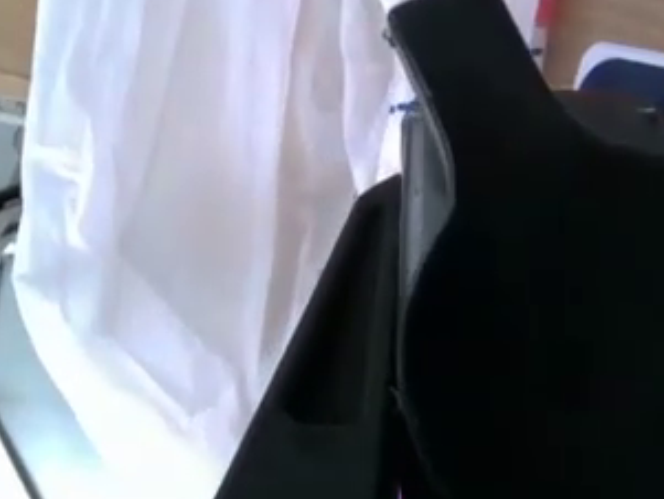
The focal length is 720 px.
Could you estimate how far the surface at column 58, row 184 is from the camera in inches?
12.9 inches.
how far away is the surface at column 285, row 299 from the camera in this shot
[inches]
13.2 inches.
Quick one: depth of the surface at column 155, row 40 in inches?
12.7 inches.
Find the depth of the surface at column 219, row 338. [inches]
13.8 inches.
